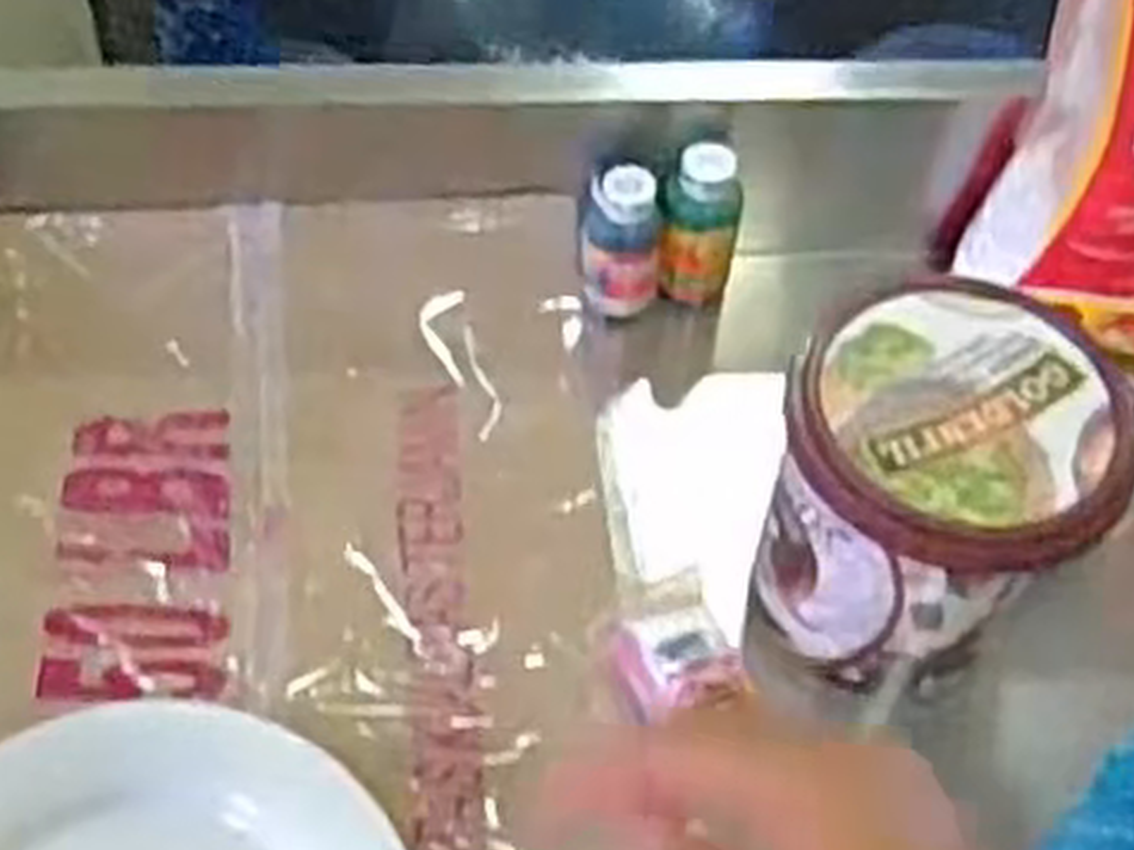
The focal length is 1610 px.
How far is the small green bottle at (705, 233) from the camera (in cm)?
73.3
